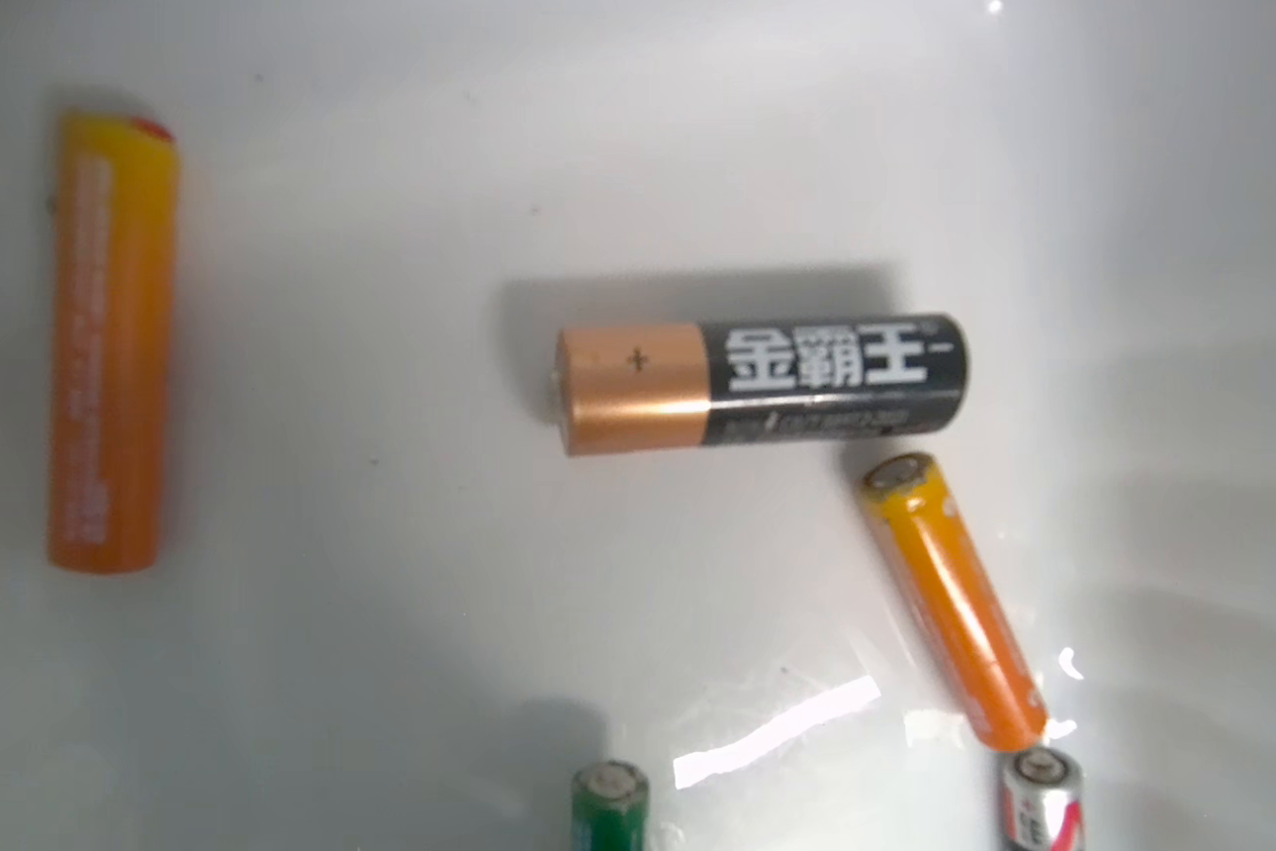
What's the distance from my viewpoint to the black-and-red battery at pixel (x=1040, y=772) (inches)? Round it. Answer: It's roughly 4 inches from the lens.
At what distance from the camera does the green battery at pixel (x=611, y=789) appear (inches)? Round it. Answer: It's roughly 3 inches from the lens.
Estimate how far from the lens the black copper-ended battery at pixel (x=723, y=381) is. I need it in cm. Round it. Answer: The black copper-ended battery at pixel (x=723, y=381) sits about 7 centimeters away.
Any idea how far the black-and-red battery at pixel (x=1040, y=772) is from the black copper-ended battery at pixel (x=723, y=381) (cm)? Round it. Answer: Best guess: 8 centimeters.
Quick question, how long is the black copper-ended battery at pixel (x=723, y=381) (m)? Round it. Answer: Roughly 0.05 meters at its longest.
